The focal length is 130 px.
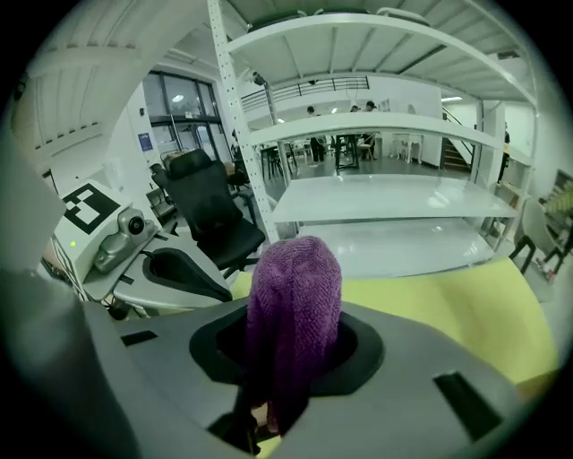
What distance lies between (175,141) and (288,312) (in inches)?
202.17

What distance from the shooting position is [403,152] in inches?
102.09

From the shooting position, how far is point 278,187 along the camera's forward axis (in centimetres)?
280.4

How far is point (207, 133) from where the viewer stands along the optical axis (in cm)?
402.3

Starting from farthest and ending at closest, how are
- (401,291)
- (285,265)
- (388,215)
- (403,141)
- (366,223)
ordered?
1. (403,141)
2. (366,223)
3. (388,215)
4. (401,291)
5. (285,265)

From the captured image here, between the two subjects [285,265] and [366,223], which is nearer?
[285,265]

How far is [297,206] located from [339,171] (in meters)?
2.515

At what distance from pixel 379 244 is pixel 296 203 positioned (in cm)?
78.1

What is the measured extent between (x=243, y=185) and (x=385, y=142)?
4310 mm

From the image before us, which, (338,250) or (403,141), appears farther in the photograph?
(403,141)

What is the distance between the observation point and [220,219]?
1124mm

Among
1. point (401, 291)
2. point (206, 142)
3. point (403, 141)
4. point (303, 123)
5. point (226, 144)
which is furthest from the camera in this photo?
point (226, 144)

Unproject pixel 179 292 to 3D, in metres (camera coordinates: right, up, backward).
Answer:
(-0.095, -0.056, -0.093)

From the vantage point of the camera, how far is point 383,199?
1.914 feet

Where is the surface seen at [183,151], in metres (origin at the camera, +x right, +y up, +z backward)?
(-3.122, 2.306, -3.138)

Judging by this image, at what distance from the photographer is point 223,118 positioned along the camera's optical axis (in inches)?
177.34

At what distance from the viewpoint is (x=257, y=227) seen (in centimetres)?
106.1

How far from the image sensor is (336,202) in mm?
642

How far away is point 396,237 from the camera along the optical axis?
0.980 meters

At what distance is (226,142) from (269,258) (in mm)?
6873

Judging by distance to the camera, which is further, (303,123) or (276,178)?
(276,178)

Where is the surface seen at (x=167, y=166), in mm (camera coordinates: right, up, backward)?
(-939, 489, -793)

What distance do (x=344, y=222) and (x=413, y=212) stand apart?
79.8 cm
